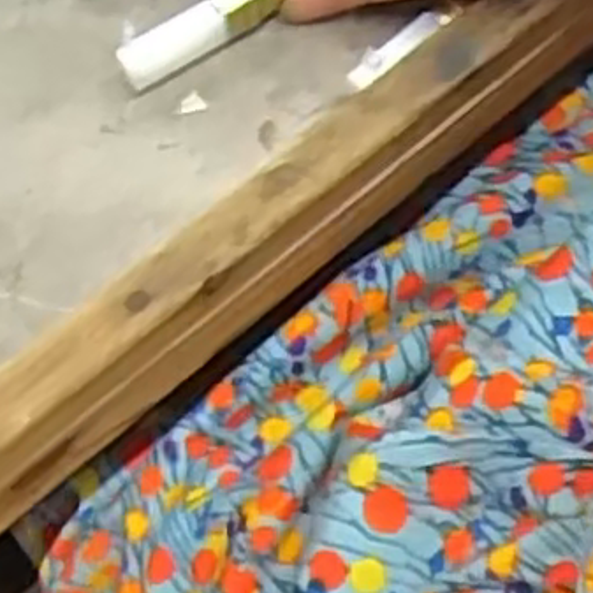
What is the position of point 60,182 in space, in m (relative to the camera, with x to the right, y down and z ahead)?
(-0.074, -0.036, 0.357)

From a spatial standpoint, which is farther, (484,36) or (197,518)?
(197,518)

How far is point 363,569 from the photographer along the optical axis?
0.365m

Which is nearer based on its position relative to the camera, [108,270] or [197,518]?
[108,270]

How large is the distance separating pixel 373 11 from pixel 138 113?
8.7 centimetres

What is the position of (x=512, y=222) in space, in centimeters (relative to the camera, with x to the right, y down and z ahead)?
(7.9, -2.7, 42.3)

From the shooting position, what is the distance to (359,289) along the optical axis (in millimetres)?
416

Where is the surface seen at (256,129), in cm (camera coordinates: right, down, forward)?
(-1.3, -5.5, 37.1)

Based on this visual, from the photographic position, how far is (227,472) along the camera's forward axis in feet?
1.376

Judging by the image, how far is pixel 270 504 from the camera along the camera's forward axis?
0.392 meters

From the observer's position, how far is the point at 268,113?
37.3 centimetres

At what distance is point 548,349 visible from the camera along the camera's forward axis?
1.261ft

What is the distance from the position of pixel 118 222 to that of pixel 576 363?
15.4 cm

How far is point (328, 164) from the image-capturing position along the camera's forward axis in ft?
1.116

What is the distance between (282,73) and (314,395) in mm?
121

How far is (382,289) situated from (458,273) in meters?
0.031

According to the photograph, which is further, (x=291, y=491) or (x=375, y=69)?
(x=291, y=491)

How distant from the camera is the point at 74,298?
34.6cm

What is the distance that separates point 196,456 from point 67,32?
155 mm

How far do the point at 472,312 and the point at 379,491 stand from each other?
0.254 ft

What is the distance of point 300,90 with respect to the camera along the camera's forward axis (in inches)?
14.85
